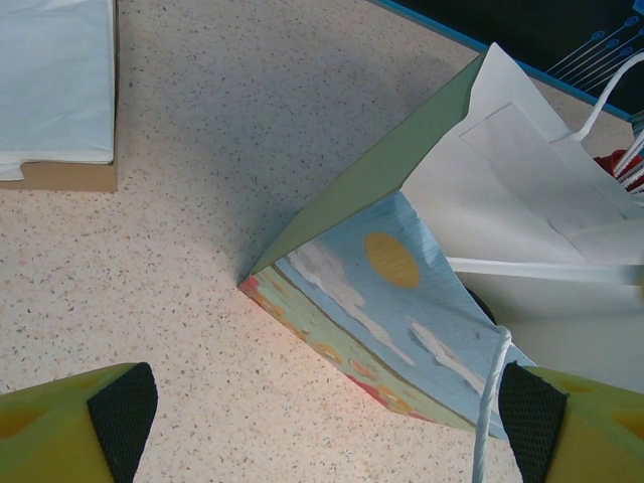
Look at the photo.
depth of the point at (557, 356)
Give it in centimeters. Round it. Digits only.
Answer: 29
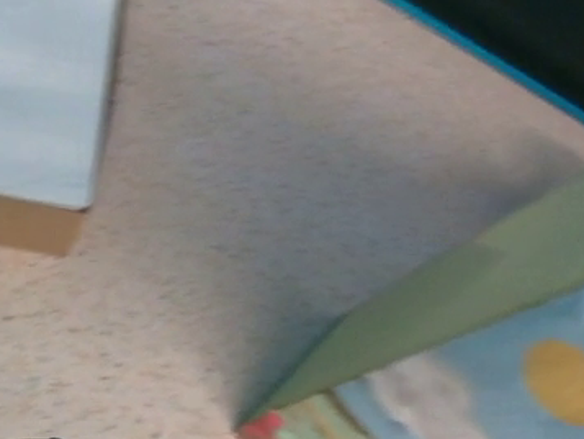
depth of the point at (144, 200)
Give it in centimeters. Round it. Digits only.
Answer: 42
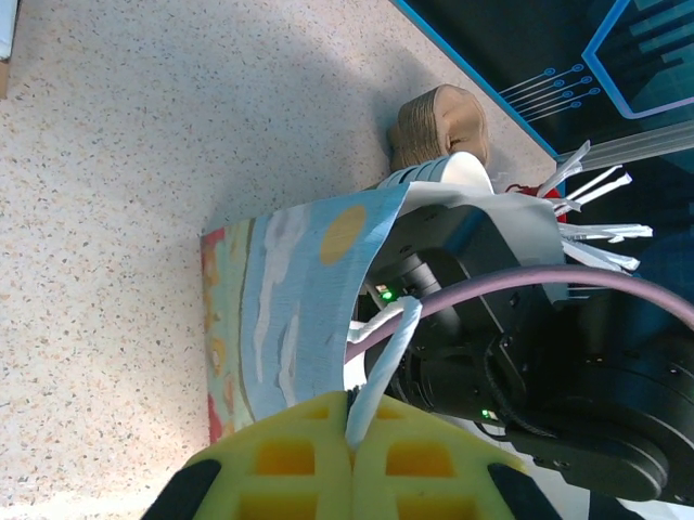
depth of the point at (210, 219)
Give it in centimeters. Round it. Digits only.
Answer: 39
